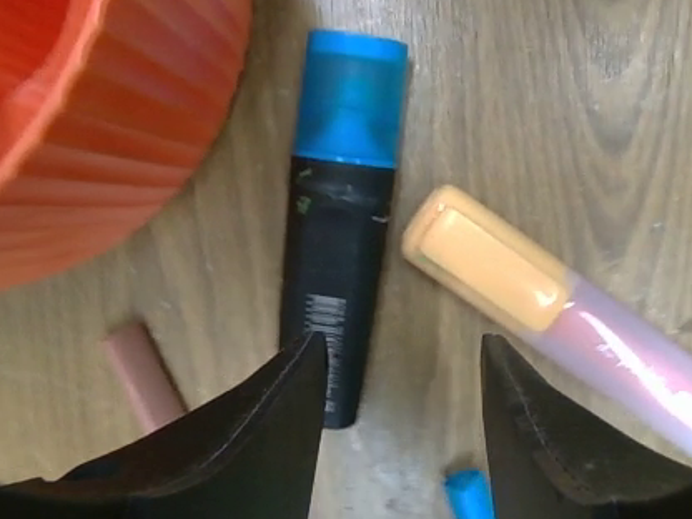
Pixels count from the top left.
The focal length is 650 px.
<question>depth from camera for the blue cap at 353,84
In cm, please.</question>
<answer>about 16.3 cm</answer>
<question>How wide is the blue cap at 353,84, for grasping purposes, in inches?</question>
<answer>about 1.0 in</answer>
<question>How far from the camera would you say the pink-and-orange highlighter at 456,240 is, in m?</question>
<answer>about 0.168 m</answer>
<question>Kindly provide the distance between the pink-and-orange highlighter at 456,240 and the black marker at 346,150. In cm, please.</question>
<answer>about 3.6 cm</answer>
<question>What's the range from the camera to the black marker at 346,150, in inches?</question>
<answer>about 6.5 in</answer>
